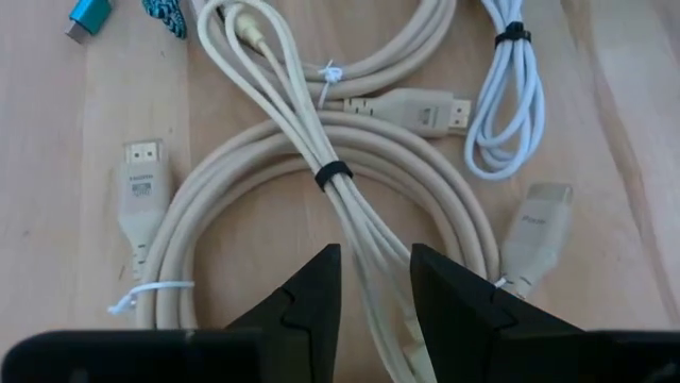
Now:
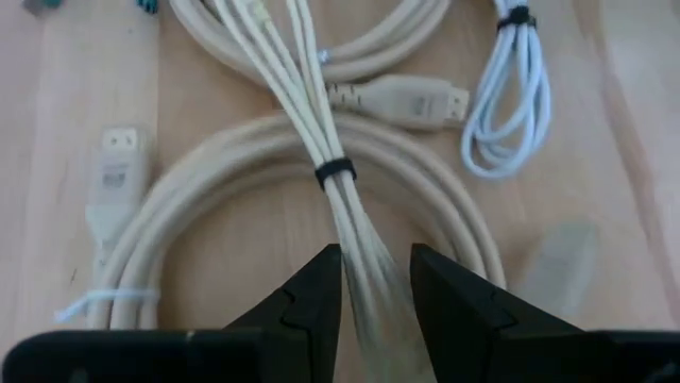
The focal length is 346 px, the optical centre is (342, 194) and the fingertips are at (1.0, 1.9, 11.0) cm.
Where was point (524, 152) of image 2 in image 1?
[522, 155]
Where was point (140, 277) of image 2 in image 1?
[175, 272]
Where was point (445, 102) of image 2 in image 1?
[449, 112]
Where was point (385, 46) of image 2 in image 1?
[392, 63]
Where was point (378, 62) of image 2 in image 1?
[387, 78]
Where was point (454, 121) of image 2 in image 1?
[457, 129]
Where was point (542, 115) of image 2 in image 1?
[537, 120]
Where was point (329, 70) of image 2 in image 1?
[345, 87]
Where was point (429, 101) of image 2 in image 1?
[434, 112]
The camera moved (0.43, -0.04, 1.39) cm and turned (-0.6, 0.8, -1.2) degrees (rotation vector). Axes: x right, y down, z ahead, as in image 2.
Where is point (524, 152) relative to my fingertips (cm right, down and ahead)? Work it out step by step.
In image 1: (522, 155)
Lens distortion: small
With the camera's turn undone = (522, 155) rotated by (0.6, -0.8, 1.2) degrees = (517, 155)
Disparity in x = 517 - 524 = -7 px, too small to triangulate
Estimated depth ~ 12.0 cm
Right of the camera = (x - centre x) * depth / focal length = (524 - 342) * 12.0 / 346 = 6.3 cm
Down from the camera = (y - centre y) * depth / focal length = (152 - 194) * 12.0 / 346 = -1.5 cm
From the fingertips = (right, down, depth) - fingertips = (6.3, -1.5, 12.0) - (1.0, 1.9, 11.0) = (5.3, -3.4, 1.0) cm
Is that point where the fingertips would close? no
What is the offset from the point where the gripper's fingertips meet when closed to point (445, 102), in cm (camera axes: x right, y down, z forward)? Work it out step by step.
In image 1: (449, 112)
Lens distortion: small
With the camera's turn undone = (449, 112) rotated by (0.6, -0.8, 1.2) degrees = (446, 111)
Disparity in y = 111 - 102 = 9 px, too small to triangulate
Estimated depth ~ 12.9 cm
Right of the camera = (x - centre x) * depth / focal length = (445 - 342) * 12.9 / 346 = 3.8 cm
Down from the camera = (y - centre y) * depth / focal length = (102 - 194) * 12.9 / 346 = -3.4 cm
From the fingertips = (right, down, depth) - fingertips = (3.8, -3.4, 12.9) - (1.0, 1.9, 11.0) = (2.8, -5.3, 1.9) cm
Is that point where the fingertips would close? no
